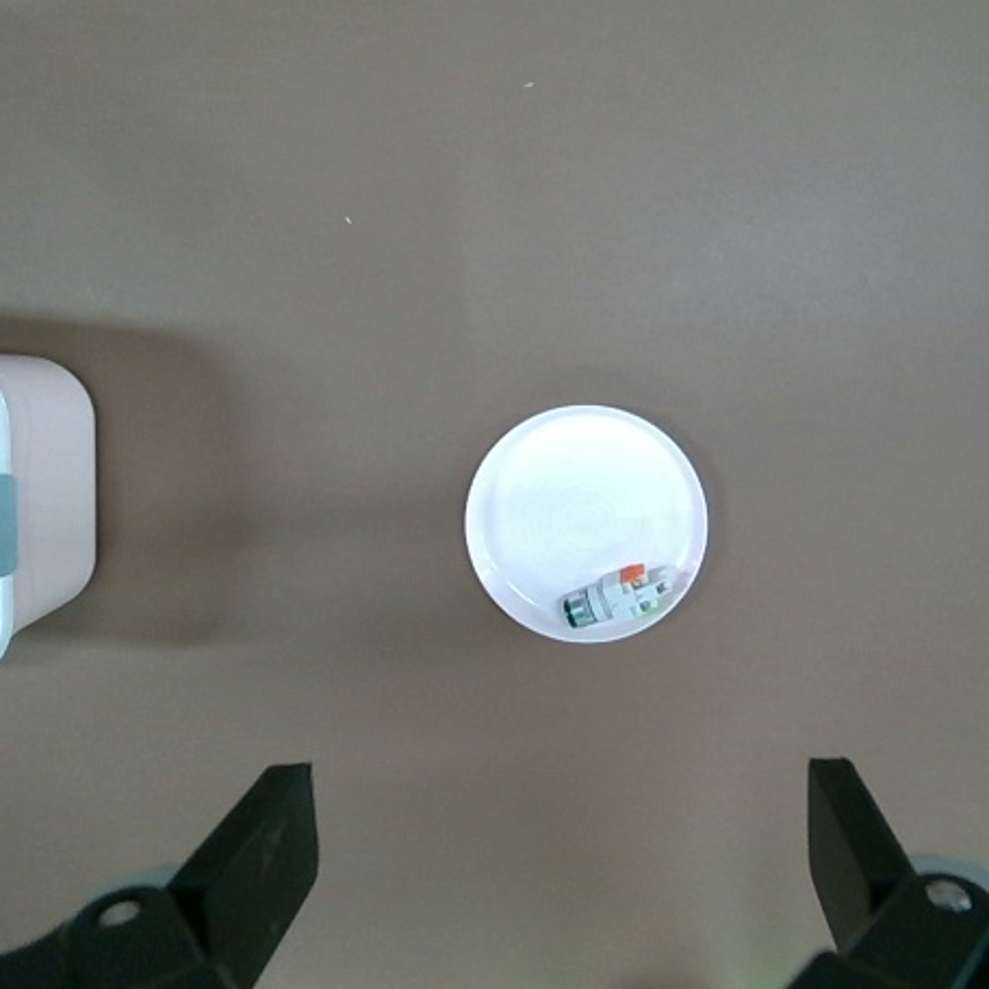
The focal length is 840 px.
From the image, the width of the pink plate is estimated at 18.6 cm.
